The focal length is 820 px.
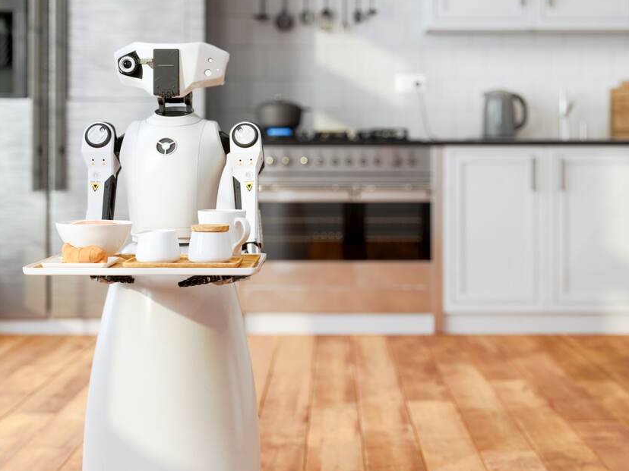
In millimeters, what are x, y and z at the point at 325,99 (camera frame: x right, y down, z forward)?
(64, -785, 4689)

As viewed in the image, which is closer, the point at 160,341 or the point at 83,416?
the point at 160,341

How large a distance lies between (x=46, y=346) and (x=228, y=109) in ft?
5.54

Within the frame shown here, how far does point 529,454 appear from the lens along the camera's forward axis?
93.1 inches

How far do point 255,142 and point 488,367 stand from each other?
1.94 metres

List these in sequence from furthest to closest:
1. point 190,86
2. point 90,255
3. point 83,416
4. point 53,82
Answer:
point 53,82
point 83,416
point 190,86
point 90,255

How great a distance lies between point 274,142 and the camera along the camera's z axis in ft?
13.2

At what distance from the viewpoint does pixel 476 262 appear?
408cm

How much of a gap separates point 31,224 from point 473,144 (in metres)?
2.21

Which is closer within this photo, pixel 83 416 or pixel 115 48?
pixel 83 416

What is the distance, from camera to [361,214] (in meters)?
4.06

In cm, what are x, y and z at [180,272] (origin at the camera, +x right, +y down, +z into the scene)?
(-25, 7, 156)

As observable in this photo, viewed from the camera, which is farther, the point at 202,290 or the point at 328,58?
the point at 328,58

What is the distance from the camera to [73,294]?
411cm

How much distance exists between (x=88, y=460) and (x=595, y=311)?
2966mm

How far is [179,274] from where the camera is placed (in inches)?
62.3

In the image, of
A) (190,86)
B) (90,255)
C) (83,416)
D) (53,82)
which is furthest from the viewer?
(53,82)

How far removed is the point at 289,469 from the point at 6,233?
2366mm

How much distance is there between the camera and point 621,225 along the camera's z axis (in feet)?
13.2

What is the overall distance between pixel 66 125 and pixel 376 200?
5.19 feet

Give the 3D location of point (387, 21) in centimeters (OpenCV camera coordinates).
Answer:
(42, -123, 466)

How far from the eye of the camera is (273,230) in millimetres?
4072

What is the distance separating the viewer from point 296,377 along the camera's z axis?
3.28 m
